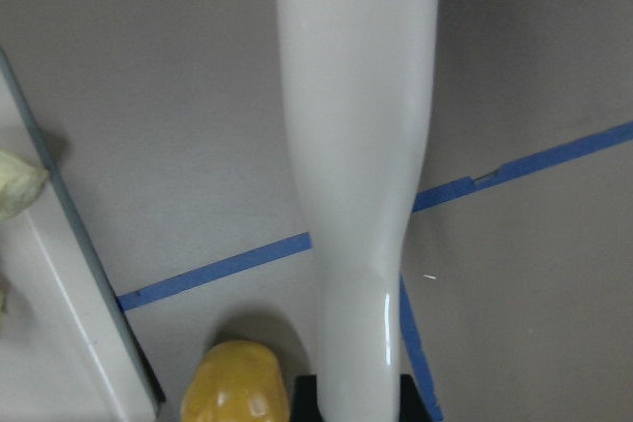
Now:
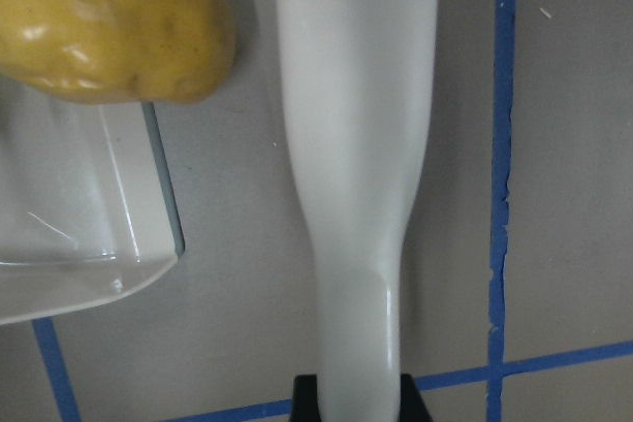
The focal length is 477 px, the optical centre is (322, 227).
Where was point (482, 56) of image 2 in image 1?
hidden
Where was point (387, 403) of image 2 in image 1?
moved
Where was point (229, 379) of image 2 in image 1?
out of view
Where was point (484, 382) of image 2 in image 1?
out of view
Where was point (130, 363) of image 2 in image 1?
out of view
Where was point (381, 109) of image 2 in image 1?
moved
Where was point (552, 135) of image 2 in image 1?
[462, 357]
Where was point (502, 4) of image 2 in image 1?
hidden
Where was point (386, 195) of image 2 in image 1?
moved
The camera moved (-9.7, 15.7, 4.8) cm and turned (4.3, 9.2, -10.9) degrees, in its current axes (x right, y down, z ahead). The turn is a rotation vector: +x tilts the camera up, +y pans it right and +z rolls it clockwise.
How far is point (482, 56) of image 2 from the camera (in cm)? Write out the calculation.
Match in image 1: hidden, so can't triangulate
Depth by eye ≈ 22.4 cm
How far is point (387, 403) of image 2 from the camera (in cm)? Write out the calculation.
Match in image 1: it moved, so can't triangulate
Depth by eye ≈ 12.9 cm
